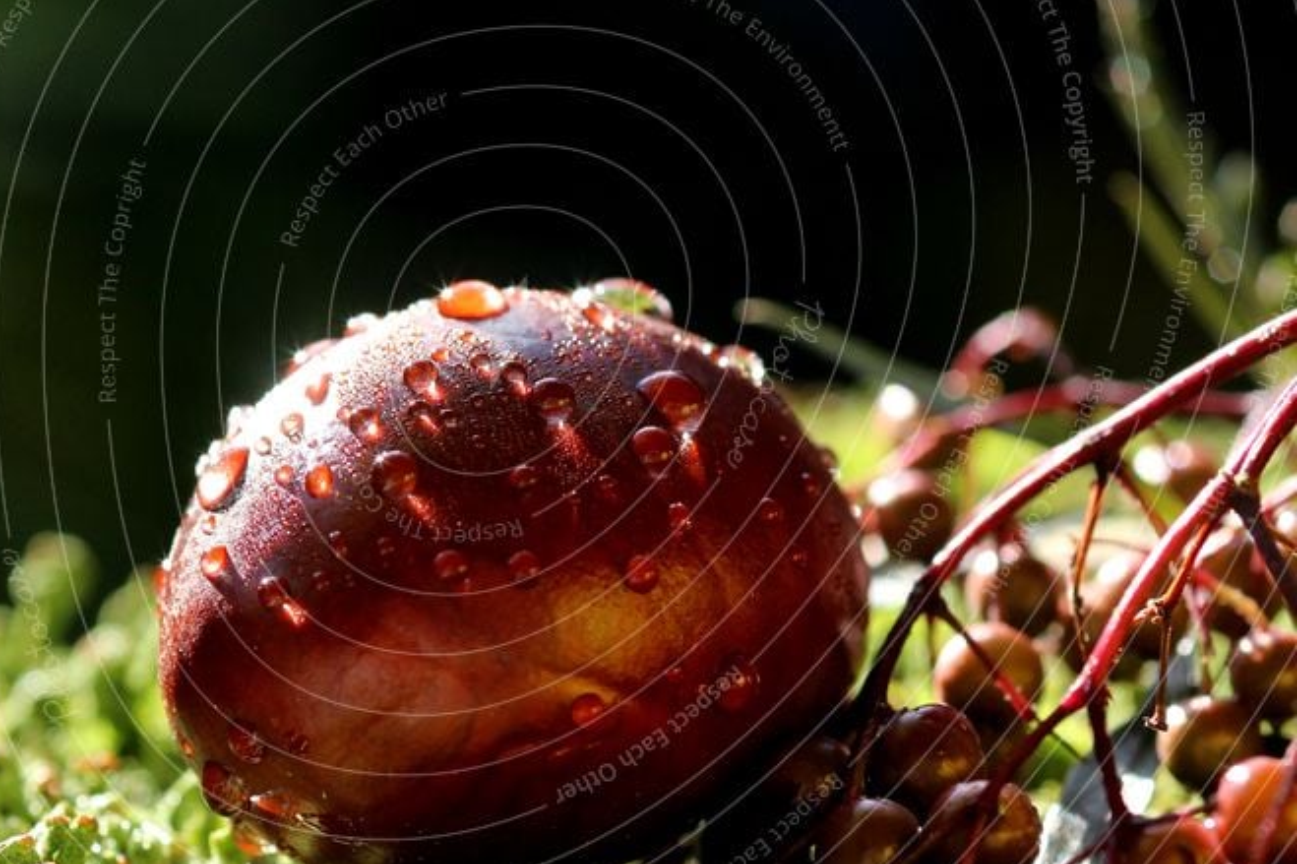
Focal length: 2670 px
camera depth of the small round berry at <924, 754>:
12.5 cm
